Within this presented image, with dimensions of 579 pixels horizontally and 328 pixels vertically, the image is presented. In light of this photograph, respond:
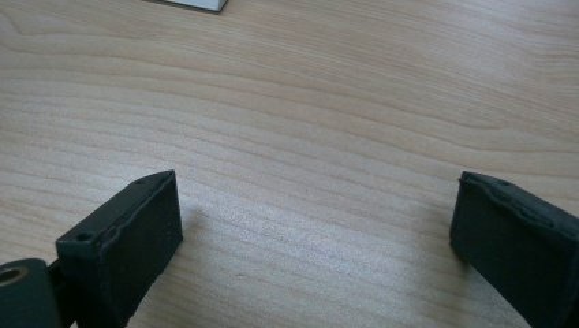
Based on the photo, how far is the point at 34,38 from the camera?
14.1cm

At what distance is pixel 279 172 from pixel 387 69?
0.069m

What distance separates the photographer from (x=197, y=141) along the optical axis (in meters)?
0.116

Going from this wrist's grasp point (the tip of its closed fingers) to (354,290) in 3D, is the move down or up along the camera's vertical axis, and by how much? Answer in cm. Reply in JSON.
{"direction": "down", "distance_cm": 3.3}

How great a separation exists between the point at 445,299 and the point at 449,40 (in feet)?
0.373

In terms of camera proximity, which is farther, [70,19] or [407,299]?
[70,19]

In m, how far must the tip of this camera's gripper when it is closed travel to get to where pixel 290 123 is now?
0.025

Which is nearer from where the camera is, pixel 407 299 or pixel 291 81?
pixel 407 299

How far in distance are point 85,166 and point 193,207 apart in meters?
0.046

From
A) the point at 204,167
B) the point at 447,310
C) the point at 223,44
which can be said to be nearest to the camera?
the point at 447,310

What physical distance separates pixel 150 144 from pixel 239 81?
0.045 meters

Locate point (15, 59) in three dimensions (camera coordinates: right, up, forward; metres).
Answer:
(-0.125, 0.048, 0.135)

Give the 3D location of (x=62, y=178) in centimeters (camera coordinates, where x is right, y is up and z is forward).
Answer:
(-8.5, -0.5, 11.0)

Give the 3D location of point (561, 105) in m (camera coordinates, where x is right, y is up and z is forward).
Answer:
(0.114, 0.024, 0.123)

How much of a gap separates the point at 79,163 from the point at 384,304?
12.0 centimetres

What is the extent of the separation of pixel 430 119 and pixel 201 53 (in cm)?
10.4

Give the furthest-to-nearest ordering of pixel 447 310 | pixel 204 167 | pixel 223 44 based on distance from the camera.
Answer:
pixel 223 44 → pixel 204 167 → pixel 447 310

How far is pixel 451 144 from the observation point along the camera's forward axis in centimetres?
11.6

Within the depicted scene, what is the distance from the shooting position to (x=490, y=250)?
72 mm

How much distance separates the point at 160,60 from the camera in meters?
0.134

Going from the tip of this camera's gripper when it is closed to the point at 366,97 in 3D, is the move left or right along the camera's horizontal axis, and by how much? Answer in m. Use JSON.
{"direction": "right", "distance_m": 0.024}

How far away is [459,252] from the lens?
0.308 feet

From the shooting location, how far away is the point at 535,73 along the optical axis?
13.1 cm

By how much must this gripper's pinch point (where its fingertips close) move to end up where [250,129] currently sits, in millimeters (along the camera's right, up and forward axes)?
(-24, 20, 6)

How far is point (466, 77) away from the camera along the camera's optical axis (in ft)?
0.425

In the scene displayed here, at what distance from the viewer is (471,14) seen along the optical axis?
0.477ft
